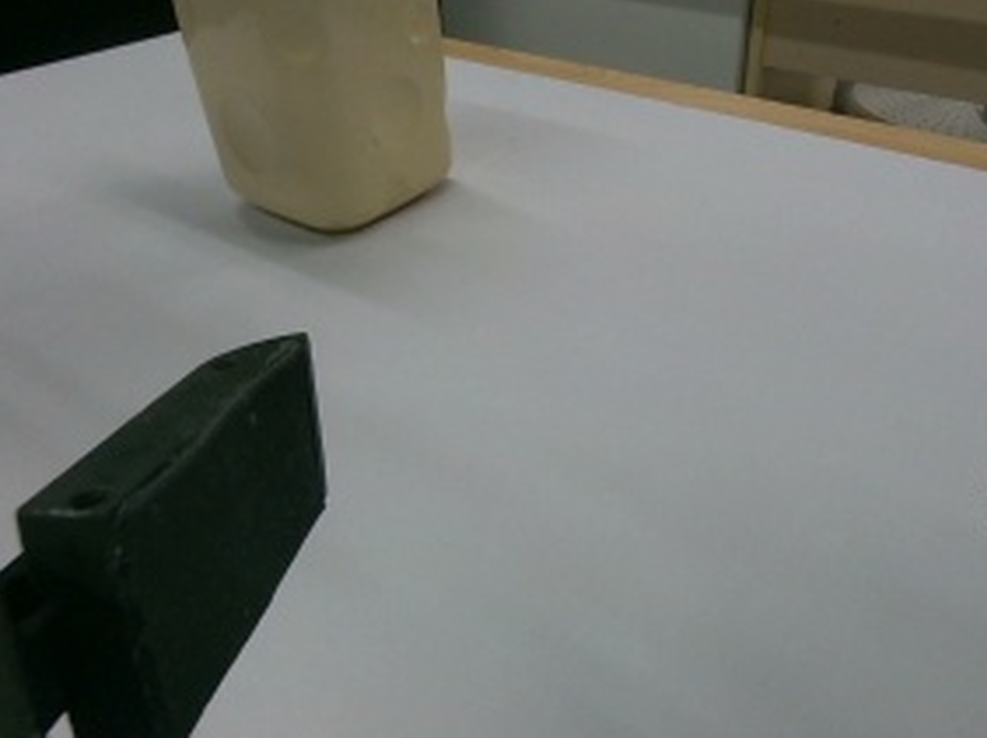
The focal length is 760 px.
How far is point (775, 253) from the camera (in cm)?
30.4
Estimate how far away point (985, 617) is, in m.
0.170
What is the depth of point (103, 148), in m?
0.397
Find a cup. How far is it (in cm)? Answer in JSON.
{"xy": [316, 68], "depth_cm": 27.5}
